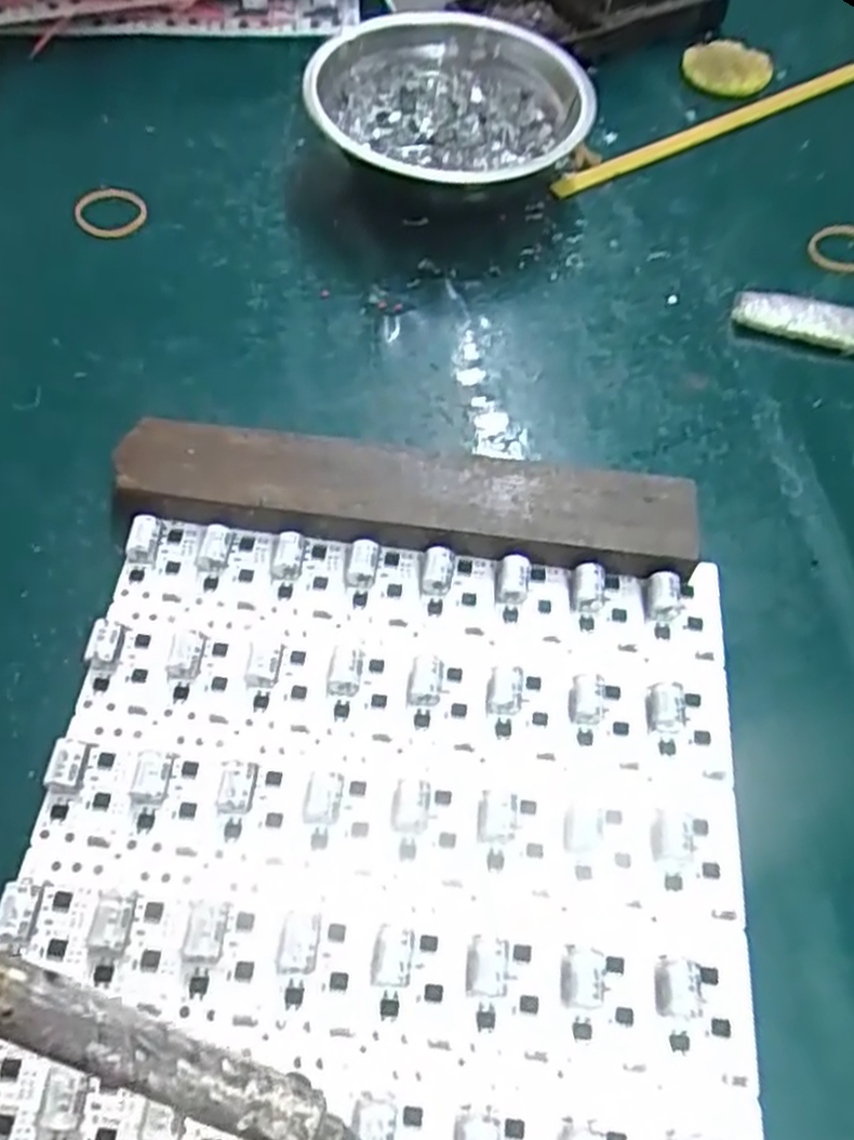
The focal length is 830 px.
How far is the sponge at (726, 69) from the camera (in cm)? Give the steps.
Edge pixels: (681, 58), (772, 78)
Real span ≈ 4.9 cm
Span in the image = √((772 - 681)² + (78 - 58)²) = 93 px
Distance = focal length · real span / span in the image = 830 · 4.9 / 93 = 43.7 cm
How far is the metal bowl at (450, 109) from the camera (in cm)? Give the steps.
Edge pixels: (303, 98), (597, 98)
Real span ≈ 13.5 cm
Span in the image = 597 - 303 = 294 px
Distance = focal length · real span / span in the image = 830 · 13.5 / 294 = 38.1 cm
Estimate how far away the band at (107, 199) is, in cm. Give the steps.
Edge pixels: (73, 213), (148, 213)
Real span ≈ 3.4 cm
Span in the image = 148 - 73 = 75 px
Distance = focal length · real span / span in the image = 830 · 3.4 / 75 = 37.6 cm
